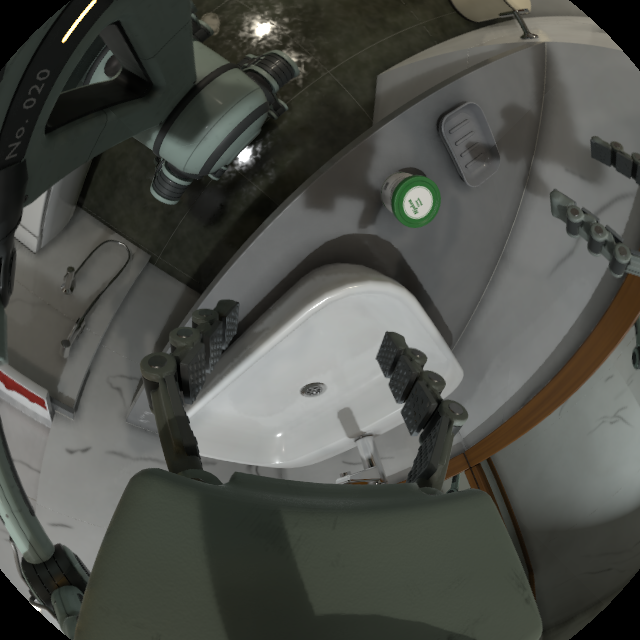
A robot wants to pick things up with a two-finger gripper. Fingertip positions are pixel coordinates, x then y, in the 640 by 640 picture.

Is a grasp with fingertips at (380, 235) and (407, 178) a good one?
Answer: No

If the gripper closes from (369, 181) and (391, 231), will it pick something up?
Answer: No

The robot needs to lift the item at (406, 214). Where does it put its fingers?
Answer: [[390, 223], [420, 167]]

